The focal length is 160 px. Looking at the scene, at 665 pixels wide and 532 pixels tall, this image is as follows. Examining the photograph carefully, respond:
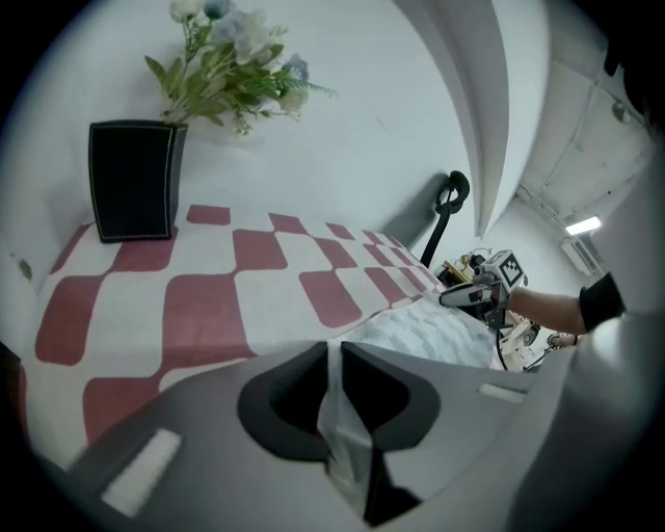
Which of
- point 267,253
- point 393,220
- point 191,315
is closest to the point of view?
point 191,315

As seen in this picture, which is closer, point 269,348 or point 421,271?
point 269,348

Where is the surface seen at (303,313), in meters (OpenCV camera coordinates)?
(-0.028, 0.050, 0.157)

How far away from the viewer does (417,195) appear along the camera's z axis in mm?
607

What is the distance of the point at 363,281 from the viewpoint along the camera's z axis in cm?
25.8

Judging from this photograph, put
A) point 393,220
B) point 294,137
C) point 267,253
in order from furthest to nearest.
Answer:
point 393,220 → point 294,137 → point 267,253

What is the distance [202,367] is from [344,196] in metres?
0.456

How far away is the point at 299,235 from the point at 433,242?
53.2 centimetres

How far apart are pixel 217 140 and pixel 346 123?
10.40 inches

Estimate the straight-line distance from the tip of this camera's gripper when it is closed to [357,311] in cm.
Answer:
9.2

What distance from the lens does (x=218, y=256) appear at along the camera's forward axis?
156 mm

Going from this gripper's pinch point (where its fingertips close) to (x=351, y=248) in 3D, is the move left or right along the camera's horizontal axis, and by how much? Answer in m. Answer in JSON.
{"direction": "right", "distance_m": 0.036}

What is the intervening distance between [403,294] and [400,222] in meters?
0.508

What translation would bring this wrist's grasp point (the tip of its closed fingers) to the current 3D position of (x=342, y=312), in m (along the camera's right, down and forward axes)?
(0.005, 0.003, 0.073)

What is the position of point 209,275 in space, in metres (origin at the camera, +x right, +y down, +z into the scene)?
(-0.121, 0.010, 0.133)

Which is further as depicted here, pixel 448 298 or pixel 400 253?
pixel 400 253

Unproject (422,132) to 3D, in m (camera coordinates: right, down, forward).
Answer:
(0.295, -0.432, 0.374)

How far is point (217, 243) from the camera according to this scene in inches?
6.61

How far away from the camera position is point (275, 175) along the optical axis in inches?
11.56

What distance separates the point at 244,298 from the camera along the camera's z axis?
137 millimetres

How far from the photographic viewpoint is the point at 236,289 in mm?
139

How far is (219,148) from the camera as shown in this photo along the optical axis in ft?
0.663

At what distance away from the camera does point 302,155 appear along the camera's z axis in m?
0.291

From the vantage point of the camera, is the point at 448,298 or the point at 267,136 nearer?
the point at 267,136

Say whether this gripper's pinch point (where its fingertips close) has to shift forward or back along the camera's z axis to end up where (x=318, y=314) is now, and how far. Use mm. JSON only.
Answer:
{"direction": "forward", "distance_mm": 55}

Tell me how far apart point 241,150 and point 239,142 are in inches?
0.55
